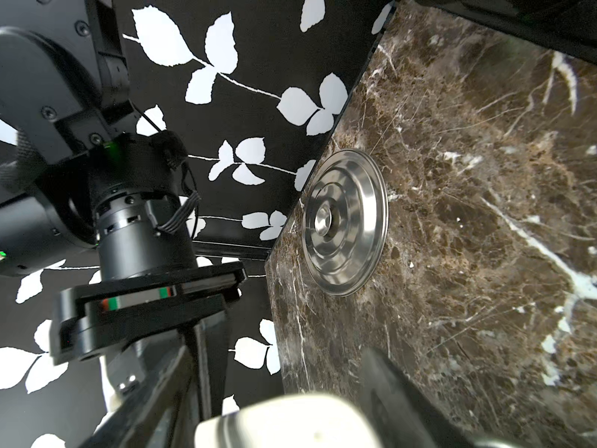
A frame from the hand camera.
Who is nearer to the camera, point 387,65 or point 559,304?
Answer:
It's point 559,304.
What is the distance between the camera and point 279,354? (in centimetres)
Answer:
Somewhere near 67.3cm.
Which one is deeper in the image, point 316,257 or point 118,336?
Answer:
point 316,257
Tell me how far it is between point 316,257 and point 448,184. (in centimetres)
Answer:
Around 28.6cm, point to point.
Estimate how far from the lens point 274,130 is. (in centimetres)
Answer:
The depth is 60.3cm.
